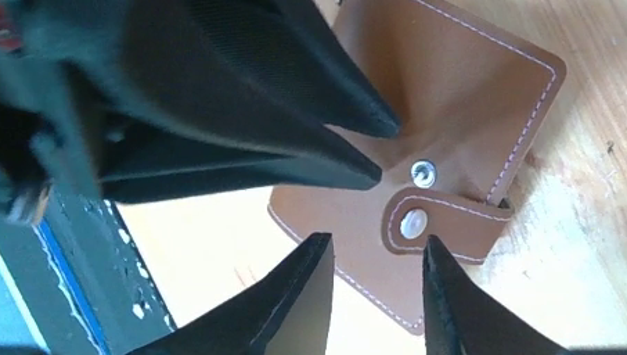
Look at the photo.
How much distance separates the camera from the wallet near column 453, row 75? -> About 0.174 meters
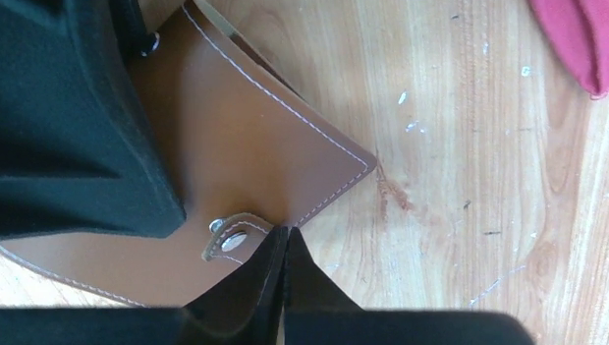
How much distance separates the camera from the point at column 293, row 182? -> About 0.135 meters
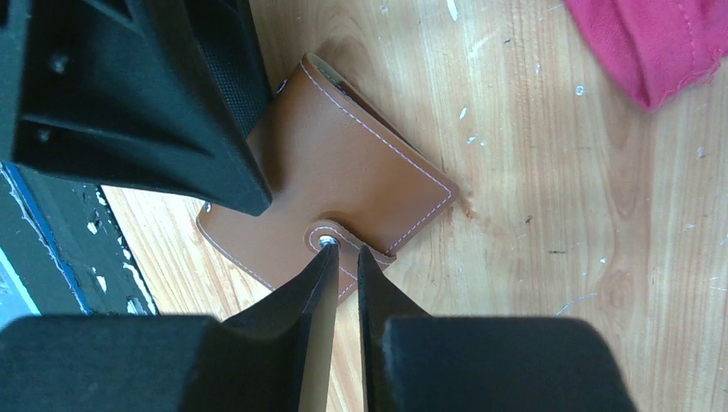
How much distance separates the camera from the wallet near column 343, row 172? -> About 0.146 meters
